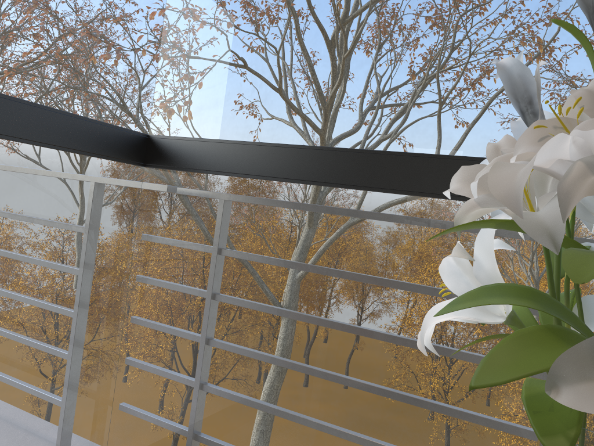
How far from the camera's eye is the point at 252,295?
37.8 meters

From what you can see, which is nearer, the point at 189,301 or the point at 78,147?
the point at 78,147

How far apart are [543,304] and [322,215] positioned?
42.0 metres

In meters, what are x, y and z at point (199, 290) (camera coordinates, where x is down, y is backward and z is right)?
(0.85, -6.07, -1.15)

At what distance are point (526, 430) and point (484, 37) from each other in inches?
124

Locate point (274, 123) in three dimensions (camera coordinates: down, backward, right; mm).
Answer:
(-693, -3805, -169)

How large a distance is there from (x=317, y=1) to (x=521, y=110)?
340 centimetres

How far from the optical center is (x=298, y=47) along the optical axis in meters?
3.72

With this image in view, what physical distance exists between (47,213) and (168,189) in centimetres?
286

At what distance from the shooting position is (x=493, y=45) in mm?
3086

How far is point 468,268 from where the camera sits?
24.9 inches

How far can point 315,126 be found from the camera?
12345mm

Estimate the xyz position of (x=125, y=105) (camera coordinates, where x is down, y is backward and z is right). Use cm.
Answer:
(-271, -1240, -415)

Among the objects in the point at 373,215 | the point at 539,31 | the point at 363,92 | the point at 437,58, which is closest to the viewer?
the point at 539,31

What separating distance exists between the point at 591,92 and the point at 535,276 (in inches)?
1326

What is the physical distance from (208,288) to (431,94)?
150 inches

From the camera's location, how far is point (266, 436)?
536 inches

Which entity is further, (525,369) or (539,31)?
(539,31)

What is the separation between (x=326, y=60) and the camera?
3.61m

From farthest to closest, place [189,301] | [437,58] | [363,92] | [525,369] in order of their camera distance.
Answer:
[189,301], [363,92], [437,58], [525,369]

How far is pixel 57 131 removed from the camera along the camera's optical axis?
1.21 m

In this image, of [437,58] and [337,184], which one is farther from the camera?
[437,58]

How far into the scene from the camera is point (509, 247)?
71 centimetres
